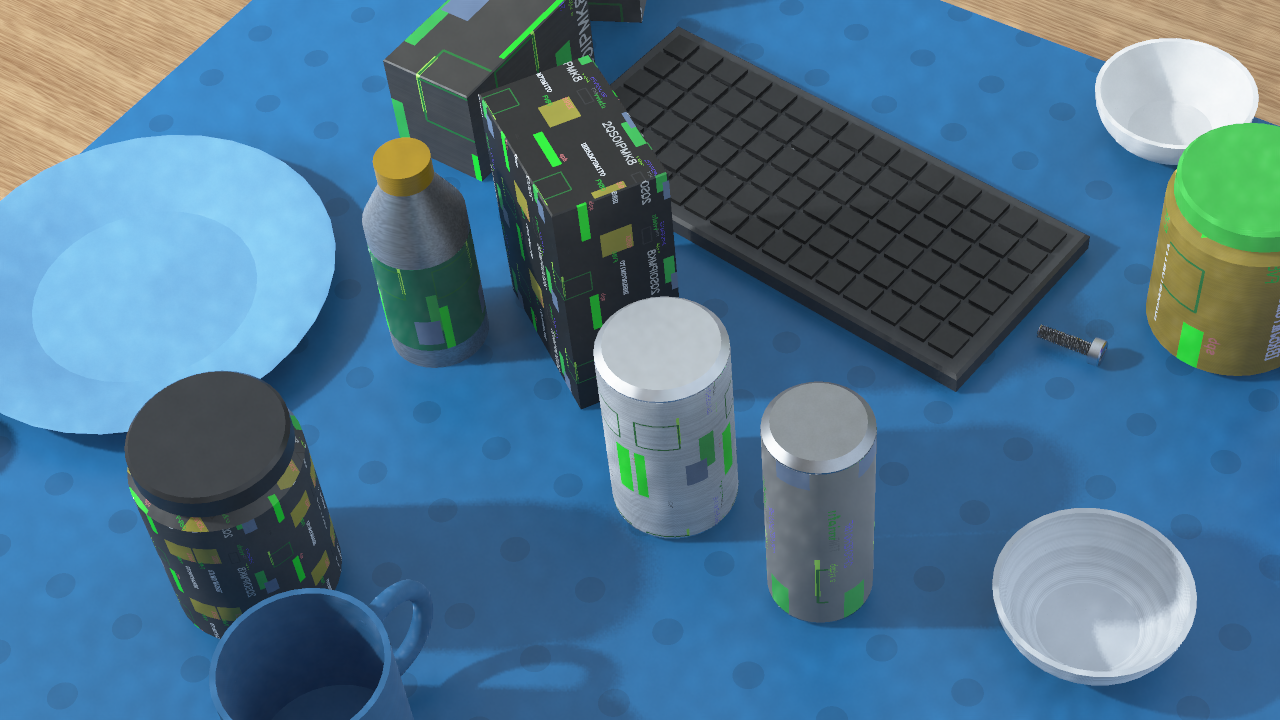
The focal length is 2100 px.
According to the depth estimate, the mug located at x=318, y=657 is 1016mm from the camera.
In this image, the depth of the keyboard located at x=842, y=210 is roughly 1202mm.
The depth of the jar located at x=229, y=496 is 968mm.
